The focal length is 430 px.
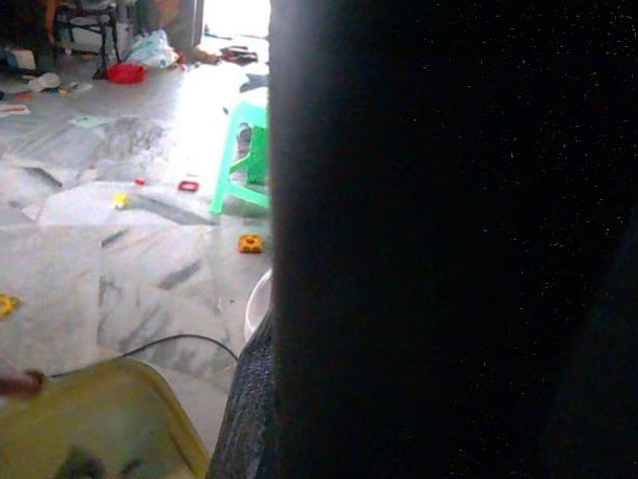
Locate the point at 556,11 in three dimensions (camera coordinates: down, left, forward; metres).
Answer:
(-0.026, -0.027, 0.048)

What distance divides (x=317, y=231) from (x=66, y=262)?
4.200 feet

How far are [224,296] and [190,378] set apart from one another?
26.4 centimetres

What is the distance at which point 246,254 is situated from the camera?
1293 mm

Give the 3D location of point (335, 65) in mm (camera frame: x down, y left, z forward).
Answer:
(-20, -2, 49)

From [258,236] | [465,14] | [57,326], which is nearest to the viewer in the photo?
[465,14]

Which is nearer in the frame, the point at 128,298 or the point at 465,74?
the point at 465,74

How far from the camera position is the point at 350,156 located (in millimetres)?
51

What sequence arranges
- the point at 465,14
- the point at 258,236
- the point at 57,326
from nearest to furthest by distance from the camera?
the point at 465,14, the point at 57,326, the point at 258,236

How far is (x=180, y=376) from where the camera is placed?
91.3cm

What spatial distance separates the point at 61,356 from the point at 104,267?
0.980ft

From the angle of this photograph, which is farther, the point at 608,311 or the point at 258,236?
the point at 258,236

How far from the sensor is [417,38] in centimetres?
4.8

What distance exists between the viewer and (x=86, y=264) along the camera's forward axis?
3.749 feet

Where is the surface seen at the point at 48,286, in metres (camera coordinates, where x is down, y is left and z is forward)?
(0.119, 0.679, 1.055)

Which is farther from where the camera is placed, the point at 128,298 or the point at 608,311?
the point at 128,298

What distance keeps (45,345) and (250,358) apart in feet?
3.439

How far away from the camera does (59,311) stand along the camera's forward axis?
3.272 feet

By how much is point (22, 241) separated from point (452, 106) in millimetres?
1409

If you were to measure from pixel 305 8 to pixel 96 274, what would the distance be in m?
1.229

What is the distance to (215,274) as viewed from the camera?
119.6 centimetres

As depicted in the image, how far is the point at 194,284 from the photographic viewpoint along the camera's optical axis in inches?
45.14

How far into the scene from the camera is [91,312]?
1011 mm
